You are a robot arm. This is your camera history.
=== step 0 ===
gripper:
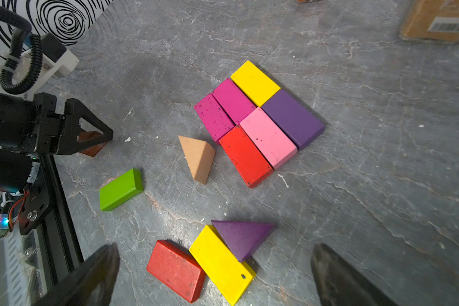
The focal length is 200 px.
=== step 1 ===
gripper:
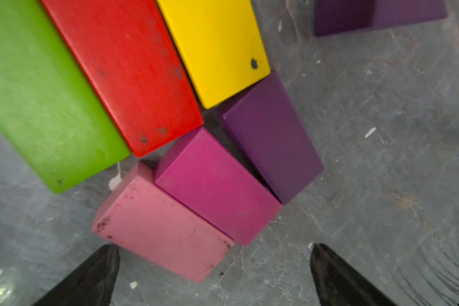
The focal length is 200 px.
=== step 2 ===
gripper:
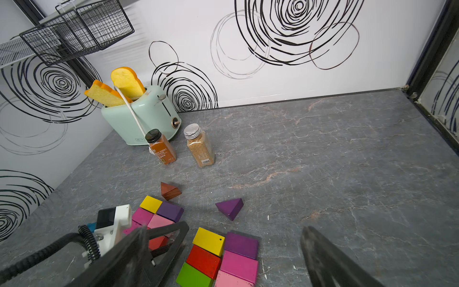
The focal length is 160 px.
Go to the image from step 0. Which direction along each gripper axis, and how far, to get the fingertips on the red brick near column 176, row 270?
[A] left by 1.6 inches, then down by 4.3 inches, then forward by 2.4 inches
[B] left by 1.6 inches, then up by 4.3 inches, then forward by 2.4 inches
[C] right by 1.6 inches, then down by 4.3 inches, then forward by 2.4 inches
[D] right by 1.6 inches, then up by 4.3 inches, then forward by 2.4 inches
A
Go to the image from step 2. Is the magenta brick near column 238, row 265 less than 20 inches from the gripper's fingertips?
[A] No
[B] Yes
B
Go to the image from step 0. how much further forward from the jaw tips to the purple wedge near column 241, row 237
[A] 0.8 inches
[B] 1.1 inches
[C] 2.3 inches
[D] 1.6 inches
C
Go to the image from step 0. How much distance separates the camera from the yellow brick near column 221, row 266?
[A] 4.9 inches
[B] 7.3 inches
B
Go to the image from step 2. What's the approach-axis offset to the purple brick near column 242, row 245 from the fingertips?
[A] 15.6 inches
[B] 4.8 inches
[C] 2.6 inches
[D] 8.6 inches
B
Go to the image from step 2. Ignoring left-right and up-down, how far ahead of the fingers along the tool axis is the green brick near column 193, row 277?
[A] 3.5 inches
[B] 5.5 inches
A
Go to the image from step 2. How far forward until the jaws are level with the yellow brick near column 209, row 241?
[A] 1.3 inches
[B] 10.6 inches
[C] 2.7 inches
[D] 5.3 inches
D
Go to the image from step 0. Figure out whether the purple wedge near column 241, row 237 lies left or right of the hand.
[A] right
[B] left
A
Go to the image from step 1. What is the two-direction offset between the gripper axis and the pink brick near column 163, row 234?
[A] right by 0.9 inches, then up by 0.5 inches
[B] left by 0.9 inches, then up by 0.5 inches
B
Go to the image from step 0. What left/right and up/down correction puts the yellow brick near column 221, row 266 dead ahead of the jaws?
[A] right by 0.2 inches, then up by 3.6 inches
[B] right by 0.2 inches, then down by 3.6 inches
B
